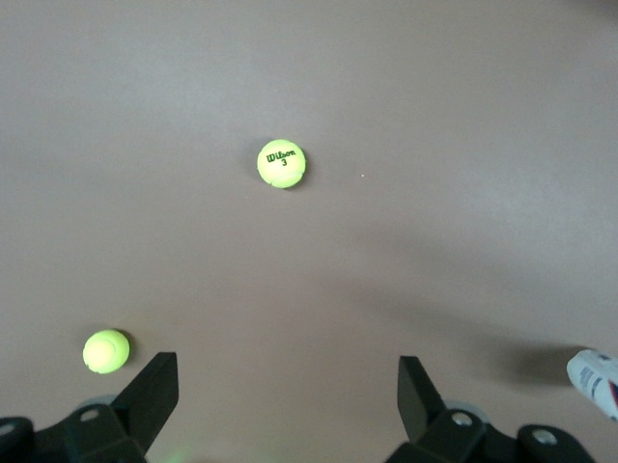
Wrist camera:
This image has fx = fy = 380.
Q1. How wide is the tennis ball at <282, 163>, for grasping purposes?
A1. 6.7 centimetres wide.

